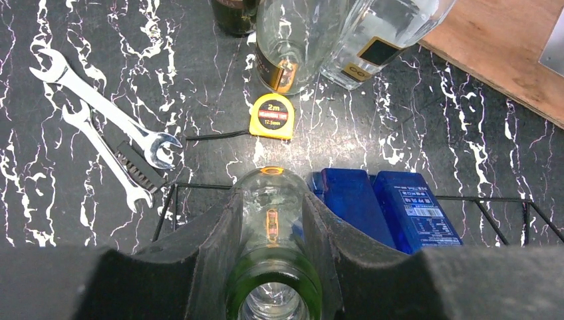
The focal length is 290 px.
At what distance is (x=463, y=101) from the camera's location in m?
0.419

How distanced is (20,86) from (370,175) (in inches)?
18.94

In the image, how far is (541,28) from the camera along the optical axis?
16.47 inches

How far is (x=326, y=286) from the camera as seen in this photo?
0.081 m

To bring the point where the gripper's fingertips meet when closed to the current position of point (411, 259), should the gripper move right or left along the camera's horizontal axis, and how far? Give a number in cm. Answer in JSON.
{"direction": "right", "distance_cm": 2.1}

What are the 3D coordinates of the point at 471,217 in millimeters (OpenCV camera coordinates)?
(282, 78, 413)

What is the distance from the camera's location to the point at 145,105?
0.382 m

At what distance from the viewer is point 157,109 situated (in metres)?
0.383

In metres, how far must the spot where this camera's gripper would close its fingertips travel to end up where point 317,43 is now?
0.174

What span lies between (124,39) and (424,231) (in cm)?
43.6

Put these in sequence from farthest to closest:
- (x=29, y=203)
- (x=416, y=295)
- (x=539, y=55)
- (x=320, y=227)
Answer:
(x=539, y=55) > (x=29, y=203) > (x=320, y=227) > (x=416, y=295)

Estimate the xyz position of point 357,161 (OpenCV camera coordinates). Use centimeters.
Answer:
(11.3, -0.2, 40.2)

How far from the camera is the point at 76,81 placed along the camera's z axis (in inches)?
14.56

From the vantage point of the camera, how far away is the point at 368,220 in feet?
0.974

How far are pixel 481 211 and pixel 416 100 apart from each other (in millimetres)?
187

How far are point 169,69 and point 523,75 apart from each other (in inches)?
19.84

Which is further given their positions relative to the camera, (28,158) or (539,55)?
(539,55)

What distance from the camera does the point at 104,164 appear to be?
1.227 feet

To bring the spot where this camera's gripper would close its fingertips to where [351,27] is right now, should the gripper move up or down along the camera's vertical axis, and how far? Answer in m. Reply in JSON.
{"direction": "up", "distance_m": 0.146}

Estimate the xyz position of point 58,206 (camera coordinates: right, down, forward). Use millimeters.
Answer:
(-282, 56, 368)

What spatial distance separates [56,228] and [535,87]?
0.691 meters

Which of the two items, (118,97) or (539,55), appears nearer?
(118,97)

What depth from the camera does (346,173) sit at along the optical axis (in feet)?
1.153

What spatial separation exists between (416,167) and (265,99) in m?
0.235

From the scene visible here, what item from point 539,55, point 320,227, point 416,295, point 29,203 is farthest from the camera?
point 539,55

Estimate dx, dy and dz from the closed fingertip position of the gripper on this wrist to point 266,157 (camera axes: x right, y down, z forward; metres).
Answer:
(-0.012, -0.025, 0.243)

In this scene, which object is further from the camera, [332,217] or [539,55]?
[539,55]
